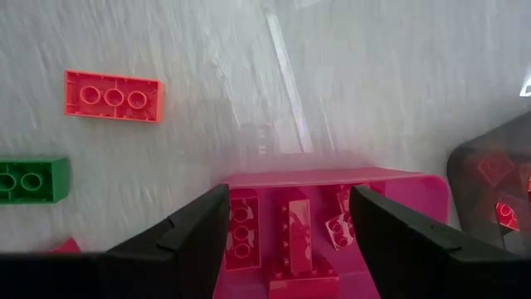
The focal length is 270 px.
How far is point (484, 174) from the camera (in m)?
0.255
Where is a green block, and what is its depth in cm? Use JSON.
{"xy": [34, 177], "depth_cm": 19.6}
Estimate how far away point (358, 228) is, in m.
0.099
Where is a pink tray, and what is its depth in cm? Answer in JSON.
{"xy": [417, 190], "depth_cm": 24.0}
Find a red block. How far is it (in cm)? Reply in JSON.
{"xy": [109, 96], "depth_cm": 19.6}
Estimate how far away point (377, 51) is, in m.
0.255
